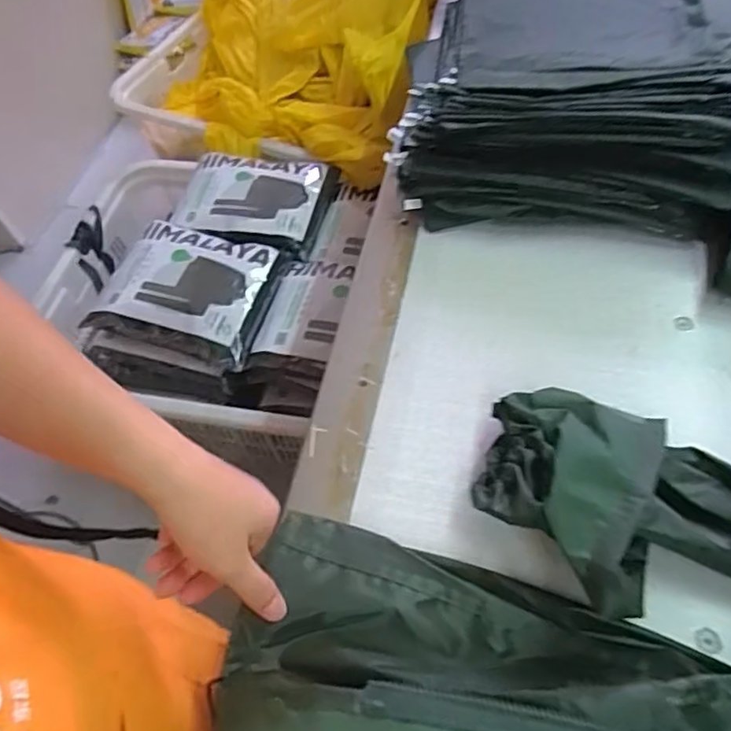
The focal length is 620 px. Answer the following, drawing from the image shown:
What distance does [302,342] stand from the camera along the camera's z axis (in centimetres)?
100.6

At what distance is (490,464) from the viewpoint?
432 mm

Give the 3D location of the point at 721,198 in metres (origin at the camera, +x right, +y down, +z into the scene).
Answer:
(0.305, -0.143, 0.517)

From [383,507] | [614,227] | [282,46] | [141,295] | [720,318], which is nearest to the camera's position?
[383,507]

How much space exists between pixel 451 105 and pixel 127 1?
2.002m

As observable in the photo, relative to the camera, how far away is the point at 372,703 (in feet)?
1.158

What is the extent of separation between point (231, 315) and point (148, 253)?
0.209 meters

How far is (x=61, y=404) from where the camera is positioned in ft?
1.075

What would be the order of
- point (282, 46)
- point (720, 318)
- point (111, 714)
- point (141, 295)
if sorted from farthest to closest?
point (282, 46) → point (141, 295) → point (720, 318) → point (111, 714)

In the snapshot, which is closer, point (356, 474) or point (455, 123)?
point (356, 474)

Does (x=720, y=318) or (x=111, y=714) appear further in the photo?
(x=720, y=318)

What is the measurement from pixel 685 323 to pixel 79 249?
3.643 ft

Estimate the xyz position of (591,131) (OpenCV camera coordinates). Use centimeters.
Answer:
(20.2, -21.0, 54.0)

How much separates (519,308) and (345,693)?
1.068ft

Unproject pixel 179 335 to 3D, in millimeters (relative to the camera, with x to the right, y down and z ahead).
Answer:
(-306, -50, 1024)

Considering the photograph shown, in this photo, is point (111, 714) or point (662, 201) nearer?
point (111, 714)

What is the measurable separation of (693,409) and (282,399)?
0.745 m

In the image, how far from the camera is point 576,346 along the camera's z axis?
0.504 metres

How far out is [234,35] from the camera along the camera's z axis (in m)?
1.611

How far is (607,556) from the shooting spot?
35.1cm

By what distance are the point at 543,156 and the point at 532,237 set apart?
0.238ft

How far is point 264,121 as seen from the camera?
1330 mm

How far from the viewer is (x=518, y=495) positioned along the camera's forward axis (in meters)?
0.395
